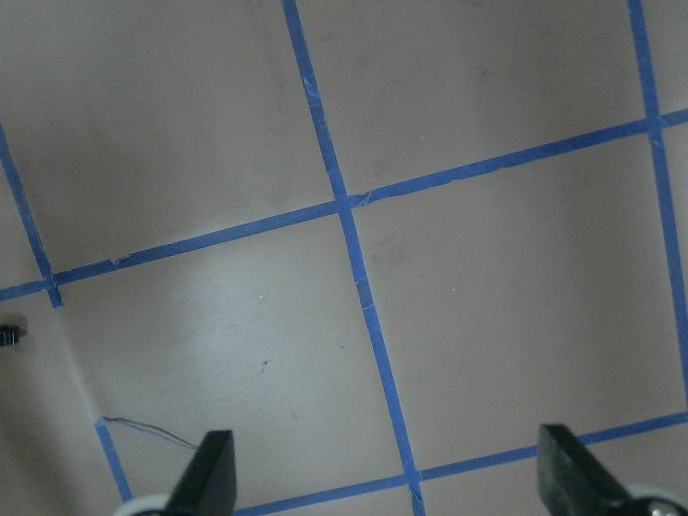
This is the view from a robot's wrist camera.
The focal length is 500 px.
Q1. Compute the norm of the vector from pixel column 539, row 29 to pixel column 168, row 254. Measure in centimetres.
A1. 32.8 cm

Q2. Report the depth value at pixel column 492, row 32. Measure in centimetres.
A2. 36.3 cm

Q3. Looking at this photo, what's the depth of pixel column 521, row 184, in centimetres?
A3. 38.2 cm

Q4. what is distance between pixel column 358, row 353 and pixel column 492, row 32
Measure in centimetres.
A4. 26.4 cm

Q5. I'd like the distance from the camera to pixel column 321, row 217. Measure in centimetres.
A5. 39.1 cm

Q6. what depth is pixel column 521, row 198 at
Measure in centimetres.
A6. 38.3 cm

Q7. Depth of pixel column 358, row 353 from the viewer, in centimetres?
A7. 40.9 cm

